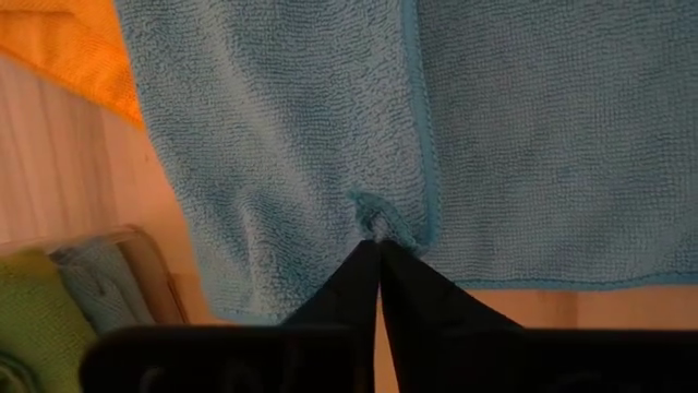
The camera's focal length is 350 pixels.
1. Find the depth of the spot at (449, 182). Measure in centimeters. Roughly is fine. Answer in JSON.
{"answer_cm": 14}
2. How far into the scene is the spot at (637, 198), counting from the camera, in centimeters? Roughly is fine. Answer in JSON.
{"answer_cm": 13}
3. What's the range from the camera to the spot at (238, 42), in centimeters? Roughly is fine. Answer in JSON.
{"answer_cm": 13}
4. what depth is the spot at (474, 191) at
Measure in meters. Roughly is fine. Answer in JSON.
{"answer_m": 0.14}
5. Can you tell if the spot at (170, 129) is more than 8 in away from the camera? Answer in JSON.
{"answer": false}
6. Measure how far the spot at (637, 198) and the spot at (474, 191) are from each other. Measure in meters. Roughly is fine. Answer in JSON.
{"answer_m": 0.06}
